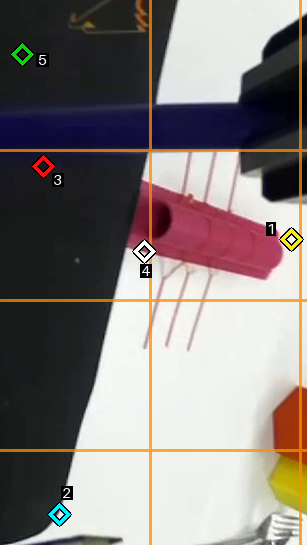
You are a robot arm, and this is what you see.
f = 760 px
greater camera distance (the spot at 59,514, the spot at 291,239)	the spot at 291,239
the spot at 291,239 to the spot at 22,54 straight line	33.2 cm
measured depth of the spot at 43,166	39.8 cm
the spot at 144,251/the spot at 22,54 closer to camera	the spot at 22,54
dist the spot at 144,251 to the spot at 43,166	10.1 cm
